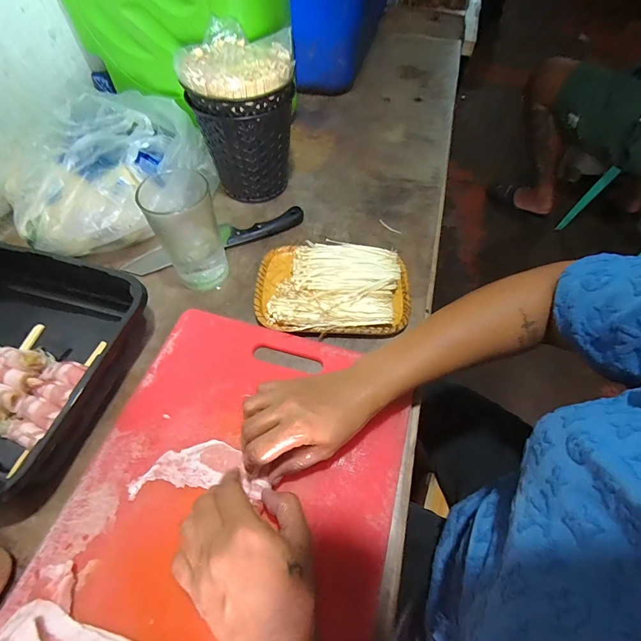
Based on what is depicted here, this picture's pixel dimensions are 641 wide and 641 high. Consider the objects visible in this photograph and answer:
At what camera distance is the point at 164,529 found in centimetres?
29.9

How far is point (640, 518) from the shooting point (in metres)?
0.179

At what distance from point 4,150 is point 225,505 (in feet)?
1.909

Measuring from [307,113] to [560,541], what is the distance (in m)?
0.691

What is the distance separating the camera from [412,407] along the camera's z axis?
0.365 metres

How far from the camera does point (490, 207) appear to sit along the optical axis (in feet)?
5.241

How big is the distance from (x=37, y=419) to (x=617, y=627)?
438mm

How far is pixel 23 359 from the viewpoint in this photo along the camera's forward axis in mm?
353

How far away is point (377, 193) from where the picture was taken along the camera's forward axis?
1.846 feet

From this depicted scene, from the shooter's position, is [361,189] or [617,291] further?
[361,189]

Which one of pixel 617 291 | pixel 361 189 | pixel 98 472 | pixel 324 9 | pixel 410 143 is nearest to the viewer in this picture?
pixel 617 291

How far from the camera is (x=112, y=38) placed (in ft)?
1.642

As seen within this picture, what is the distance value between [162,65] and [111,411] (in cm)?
48.4

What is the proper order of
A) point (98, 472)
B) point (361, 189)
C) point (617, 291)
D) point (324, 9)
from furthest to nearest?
point (324, 9), point (361, 189), point (98, 472), point (617, 291)

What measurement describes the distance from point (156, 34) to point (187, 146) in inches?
5.57

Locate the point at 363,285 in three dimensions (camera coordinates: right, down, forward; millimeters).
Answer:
(51, -42, 419)

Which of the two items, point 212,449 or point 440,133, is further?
point 440,133

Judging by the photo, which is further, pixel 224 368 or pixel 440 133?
pixel 440 133

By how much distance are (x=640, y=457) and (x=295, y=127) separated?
2.117 ft

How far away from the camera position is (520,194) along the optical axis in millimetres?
1554

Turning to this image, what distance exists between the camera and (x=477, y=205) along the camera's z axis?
1567mm

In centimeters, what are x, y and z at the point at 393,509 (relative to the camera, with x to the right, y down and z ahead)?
(6.5, 16.8, 31.6)

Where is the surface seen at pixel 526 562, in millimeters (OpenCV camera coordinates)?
(129, 152, 224)
